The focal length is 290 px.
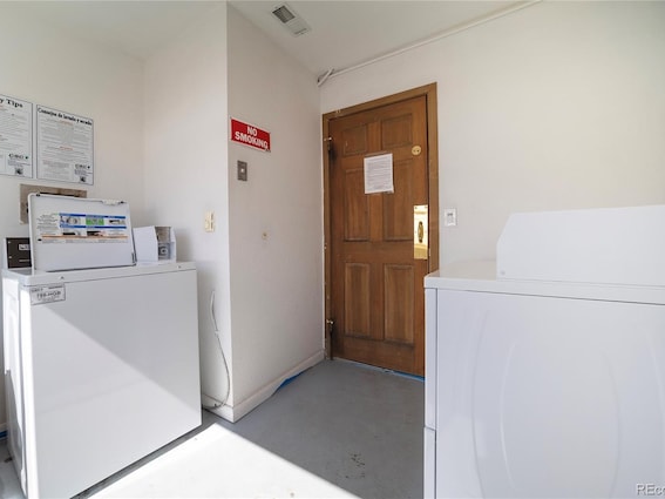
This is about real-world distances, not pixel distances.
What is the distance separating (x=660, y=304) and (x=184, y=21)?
2541mm

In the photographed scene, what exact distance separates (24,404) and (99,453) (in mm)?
358

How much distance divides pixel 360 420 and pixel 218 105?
206cm

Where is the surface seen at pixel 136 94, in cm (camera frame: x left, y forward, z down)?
(145, 215, -115)

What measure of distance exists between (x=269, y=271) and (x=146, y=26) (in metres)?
1.74

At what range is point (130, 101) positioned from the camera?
6.97 feet

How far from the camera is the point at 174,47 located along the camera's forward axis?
6.47 ft

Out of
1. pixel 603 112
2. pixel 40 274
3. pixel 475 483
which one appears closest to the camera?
pixel 475 483

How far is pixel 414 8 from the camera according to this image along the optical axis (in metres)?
1.76

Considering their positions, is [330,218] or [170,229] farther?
[330,218]

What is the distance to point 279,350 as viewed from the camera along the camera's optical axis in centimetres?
210

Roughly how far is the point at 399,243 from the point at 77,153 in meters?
2.25

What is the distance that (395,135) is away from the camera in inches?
86.5

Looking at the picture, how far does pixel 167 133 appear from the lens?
203cm

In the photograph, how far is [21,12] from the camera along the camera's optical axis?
1.65 metres

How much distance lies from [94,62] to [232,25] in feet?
3.37

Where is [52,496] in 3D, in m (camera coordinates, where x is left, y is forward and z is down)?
(1.09, 1.14, 0.96)

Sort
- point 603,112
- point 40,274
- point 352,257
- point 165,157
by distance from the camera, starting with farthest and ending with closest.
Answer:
1. point 352,257
2. point 165,157
3. point 603,112
4. point 40,274

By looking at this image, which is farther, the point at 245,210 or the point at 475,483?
the point at 245,210

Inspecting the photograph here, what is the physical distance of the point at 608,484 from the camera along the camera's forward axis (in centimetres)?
65

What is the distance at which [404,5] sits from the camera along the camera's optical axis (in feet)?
5.68

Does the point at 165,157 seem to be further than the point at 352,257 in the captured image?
No

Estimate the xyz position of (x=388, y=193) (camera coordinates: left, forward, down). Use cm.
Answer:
(-44, 223, -44)
